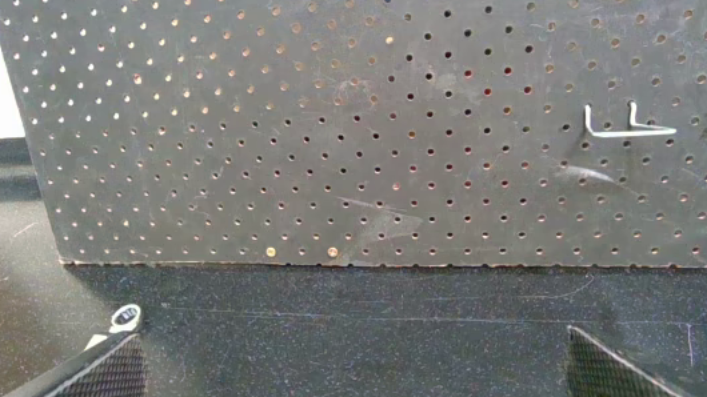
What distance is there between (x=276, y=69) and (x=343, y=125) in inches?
2.44

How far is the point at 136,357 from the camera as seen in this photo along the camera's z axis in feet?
0.319

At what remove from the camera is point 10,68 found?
33.8cm

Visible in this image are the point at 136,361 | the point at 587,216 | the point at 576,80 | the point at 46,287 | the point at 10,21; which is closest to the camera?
the point at 136,361

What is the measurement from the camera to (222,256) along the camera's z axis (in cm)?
36.1

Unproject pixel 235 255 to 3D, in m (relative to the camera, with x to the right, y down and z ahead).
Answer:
(-0.098, 0.047, 0.359)

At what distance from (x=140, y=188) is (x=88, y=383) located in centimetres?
30.3

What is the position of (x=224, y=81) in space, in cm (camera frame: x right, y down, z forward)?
(-9.5, -8.6, 31.6)

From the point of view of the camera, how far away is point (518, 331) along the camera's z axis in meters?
0.278

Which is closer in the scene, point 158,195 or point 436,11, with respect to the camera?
point 436,11

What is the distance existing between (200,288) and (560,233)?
277 millimetres

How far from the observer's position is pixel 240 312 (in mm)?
317

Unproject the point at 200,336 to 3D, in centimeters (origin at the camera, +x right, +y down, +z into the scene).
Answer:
(-10.7, 9.7, 30.0)

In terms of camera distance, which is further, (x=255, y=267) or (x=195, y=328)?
(x=255, y=267)

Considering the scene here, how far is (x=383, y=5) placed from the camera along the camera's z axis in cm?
28.5

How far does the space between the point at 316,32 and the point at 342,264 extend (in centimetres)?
17.5

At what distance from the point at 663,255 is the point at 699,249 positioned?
0.073ft

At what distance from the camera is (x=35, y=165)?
0.363m

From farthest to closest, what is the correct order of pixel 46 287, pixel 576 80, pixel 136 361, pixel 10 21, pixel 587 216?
pixel 46 287, pixel 10 21, pixel 587 216, pixel 576 80, pixel 136 361

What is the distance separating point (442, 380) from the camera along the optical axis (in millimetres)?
253

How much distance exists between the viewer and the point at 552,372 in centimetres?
25.0

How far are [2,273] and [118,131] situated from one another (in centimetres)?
19.1

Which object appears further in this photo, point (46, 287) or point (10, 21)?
point (46, 287)
